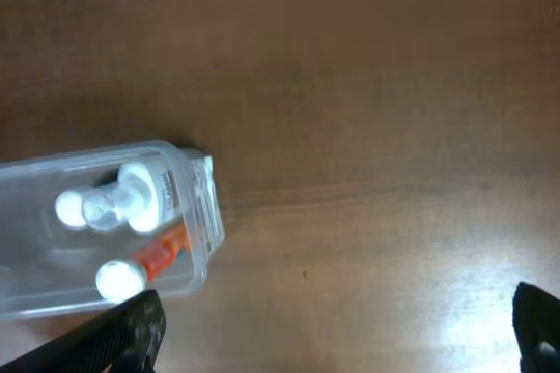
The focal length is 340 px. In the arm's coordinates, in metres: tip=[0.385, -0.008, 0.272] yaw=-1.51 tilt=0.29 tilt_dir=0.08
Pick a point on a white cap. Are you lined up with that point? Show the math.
White cap: pixel (121, 276)
Going straight down, the gripper lands at: (328, 182)
Error right in the image ~ -0.154 m
Error up in the image ~ -0.054 m
Image right, in the arm's axes = (cos(yaw), sin(yaw)) = (cos(-1.51), sin(-1.51)) = (0.061, -0.998)
Image up, in the arm's axes = (-sin(yaw), cos(yaw)) = (0.998, 0.061)
Move = error right * image right + error up * image up = -0.154 * (0.061, -0.998) + (-0.054) * (0.998, 0.061) = (-0.063, 0.150) m
Goal = tip + move = (0.385, -0.008) + (-0.063, 0.150) = (0.322, 0.142) m
Length of the move = sqrt((-0.063)**2 + 0.150**2) = 0.163 m
Lined up (within 0.02 m)? 0.163 >= 0.02, so no
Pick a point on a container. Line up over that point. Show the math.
Container: pixel (52, 255)
Going straight down, the gripper lands at: (328, 182)
Error right in the image ~ -0.326 m
Error up in the image ~ -0.088 m
Image right, in the arm's axes = (cos(yaw), sin(yaw)) = (cos(-1.51), sin(-1.51)) = (0.061, -0.998)
Image up, in the arm's axes = (-sin(yaw), cos(yaw)) = (0.998, 0.061)
Move = error right * image right + error up * image up = -0.326 * (0.061, -0.998) + (-0.088) * (0.998, 0.061) = (-0.108, 0.320) m
Goal = tip + move = (0.385, -0.008) + (-0.108, 0.320) = (0.277, 0.312) m
Length of the move = sqrt((-0.108)**2 + 0.320**2) = 0.338 m
Lined up to begin with (within 0.02 m)? 0.338 >= 0.02, so no
